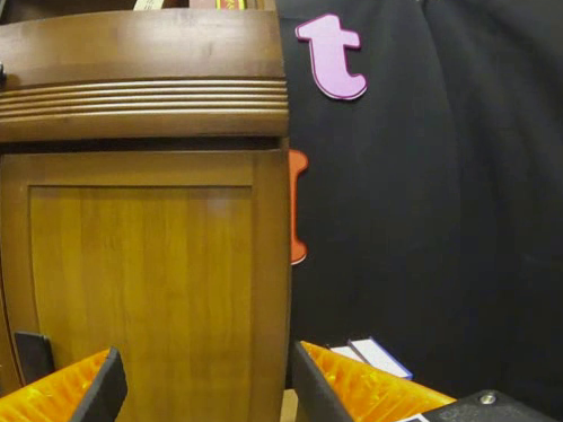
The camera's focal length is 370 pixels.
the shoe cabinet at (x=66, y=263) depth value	29.5 centimeters.
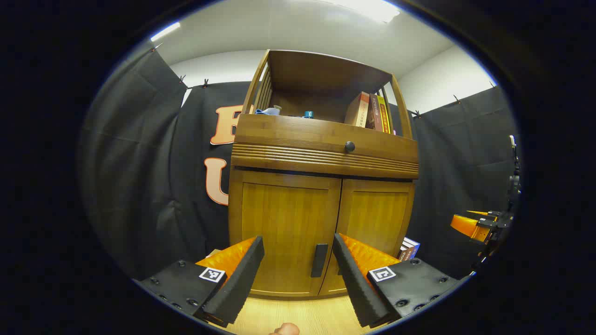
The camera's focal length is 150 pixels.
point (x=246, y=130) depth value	34.7 centimeters.
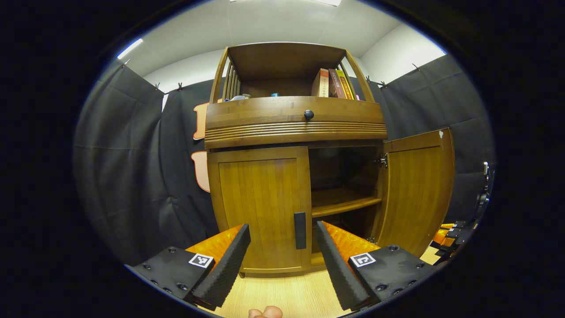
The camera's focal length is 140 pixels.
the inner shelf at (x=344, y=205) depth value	41.4 centimeters.
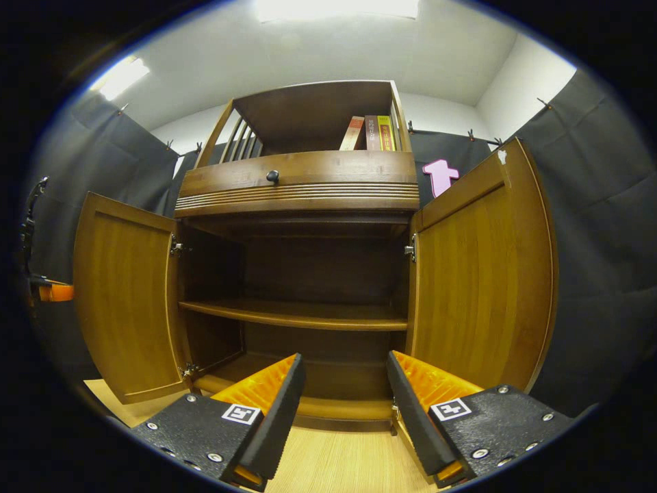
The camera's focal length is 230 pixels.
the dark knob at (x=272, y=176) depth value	40.7 centimeters.
